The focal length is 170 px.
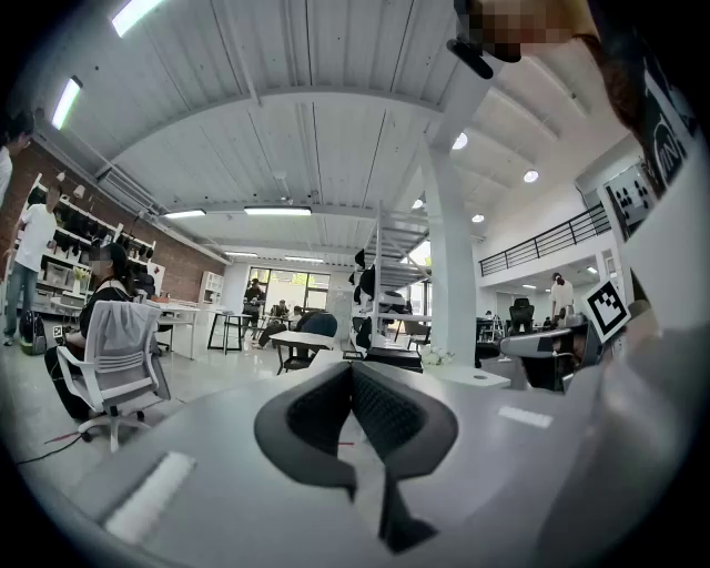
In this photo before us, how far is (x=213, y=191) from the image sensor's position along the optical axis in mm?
2441

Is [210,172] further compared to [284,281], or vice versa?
[284,281]

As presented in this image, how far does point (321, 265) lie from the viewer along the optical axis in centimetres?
489.4

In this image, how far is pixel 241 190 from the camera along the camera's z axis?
2.52 metres

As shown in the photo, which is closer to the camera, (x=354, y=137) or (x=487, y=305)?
(x=354, y=137)

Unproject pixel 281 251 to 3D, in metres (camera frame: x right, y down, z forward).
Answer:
(-2.012, -0.854, 4.659)

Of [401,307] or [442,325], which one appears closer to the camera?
[442,325]

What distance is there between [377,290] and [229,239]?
17.336 feet

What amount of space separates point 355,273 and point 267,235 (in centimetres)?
286.5

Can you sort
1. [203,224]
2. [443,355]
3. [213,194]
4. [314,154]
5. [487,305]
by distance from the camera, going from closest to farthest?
[443,355] < [314,154] < [213,194] < [203,224] < [487,305]

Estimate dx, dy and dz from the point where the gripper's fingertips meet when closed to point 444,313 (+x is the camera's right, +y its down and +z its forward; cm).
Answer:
(63.8, 17.3, 94.2)

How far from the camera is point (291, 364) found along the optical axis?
181.6 cm

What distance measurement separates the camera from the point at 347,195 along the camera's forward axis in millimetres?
2736

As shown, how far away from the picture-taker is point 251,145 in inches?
65.97

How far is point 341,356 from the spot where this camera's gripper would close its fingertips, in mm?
854

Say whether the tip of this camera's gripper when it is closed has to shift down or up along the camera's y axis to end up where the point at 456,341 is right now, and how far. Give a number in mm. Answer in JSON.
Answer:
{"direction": "down", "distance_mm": 354}

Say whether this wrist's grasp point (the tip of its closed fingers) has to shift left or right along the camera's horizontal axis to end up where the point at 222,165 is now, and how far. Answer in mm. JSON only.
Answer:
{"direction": "left", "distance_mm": 1986}

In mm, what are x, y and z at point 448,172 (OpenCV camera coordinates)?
(935, -1027, 1295)

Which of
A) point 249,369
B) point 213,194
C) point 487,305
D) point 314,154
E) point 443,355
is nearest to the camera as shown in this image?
point 443,355

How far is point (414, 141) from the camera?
1.59m

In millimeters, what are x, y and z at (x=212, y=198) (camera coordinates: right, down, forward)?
(-2781, -1670, 2620)

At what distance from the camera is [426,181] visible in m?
1.44

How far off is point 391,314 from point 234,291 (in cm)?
483.0

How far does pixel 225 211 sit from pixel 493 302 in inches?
304.16

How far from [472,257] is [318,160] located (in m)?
2.21

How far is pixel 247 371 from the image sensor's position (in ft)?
6.98

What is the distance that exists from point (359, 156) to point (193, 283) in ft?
17.41
